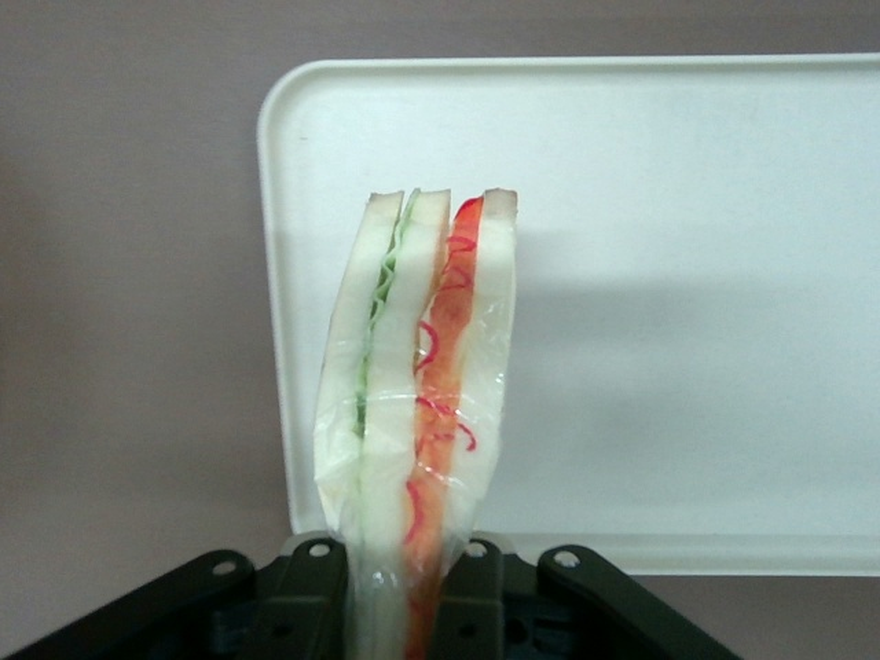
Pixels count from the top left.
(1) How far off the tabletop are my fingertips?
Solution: about 4.9 inches
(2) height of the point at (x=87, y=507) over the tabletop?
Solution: about 0.0 inches
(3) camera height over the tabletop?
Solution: about 10.7 inches
